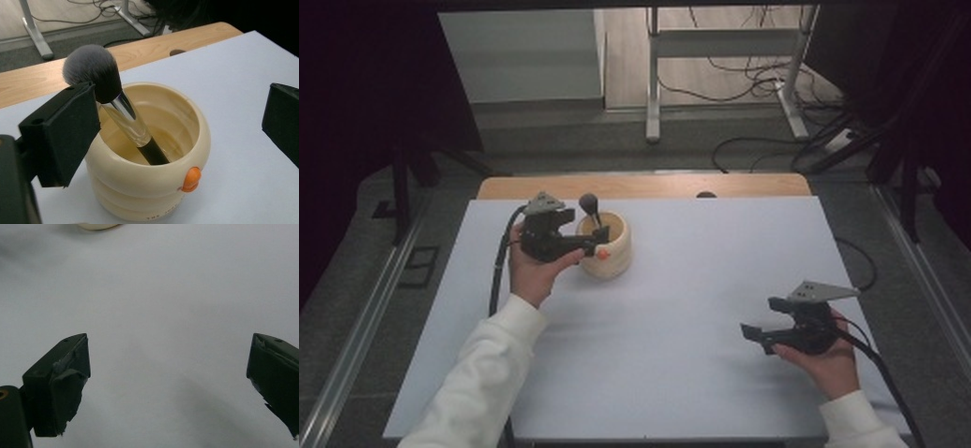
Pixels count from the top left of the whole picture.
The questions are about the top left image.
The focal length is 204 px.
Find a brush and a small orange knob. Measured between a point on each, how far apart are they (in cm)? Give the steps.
Brush: at (112, 100), depth: about 14.5 cm
Small orange knob: at (189, 179), depth: about 13.9 cm
Offset in the image plane: about 7.7 cm
Depth offset = 14.5 - 13.9 = 0.6 cm
Straight-line distance = sqrt(offset in the image plane^2 + depth offset^2) = sqrt(7.7^2 + 0.6^2) = 7.7 cm
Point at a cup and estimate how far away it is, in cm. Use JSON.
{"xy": [149, 187], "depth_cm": 13.3}
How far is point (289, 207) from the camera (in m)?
0.23
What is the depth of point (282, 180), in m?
0.26
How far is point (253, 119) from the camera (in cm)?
32.1
